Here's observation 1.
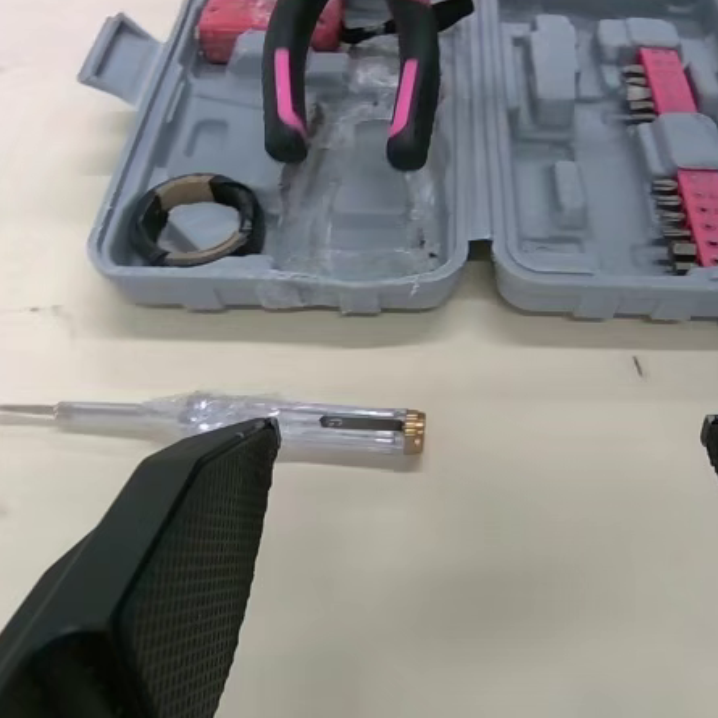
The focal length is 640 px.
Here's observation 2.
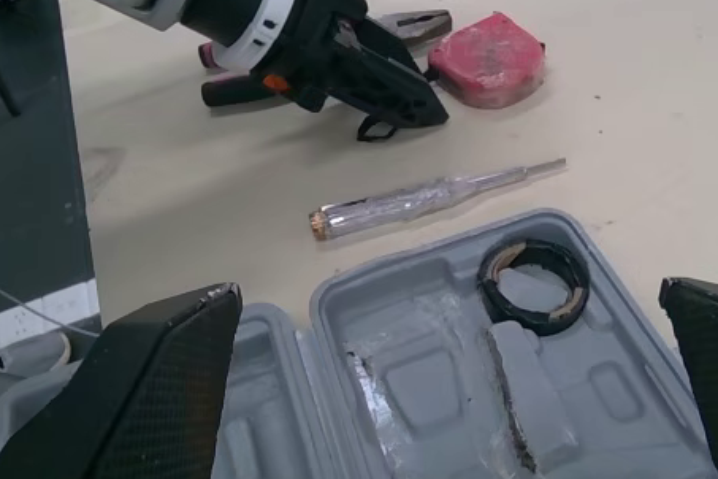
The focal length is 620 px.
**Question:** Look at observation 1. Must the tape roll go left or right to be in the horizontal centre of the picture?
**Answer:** right

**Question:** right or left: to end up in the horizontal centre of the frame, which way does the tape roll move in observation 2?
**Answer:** left

